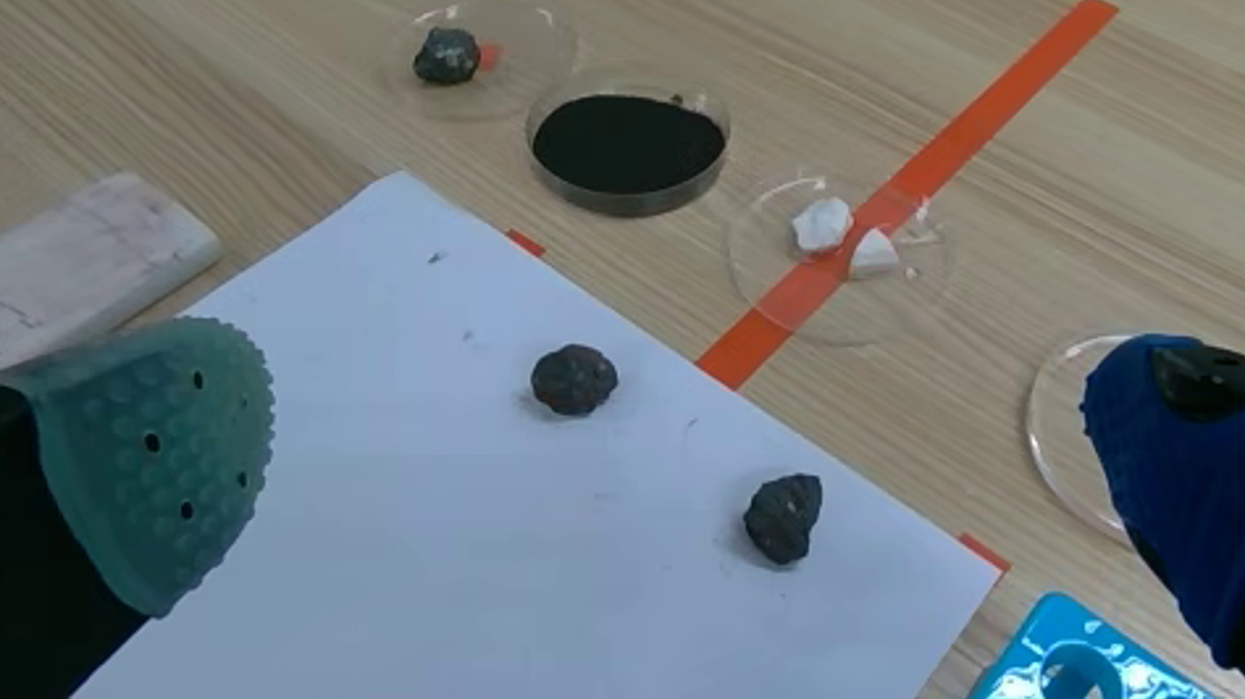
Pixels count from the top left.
Input: the dark rock at (781, 513), width
Answer in centimeters.
Output: 2.1 cm
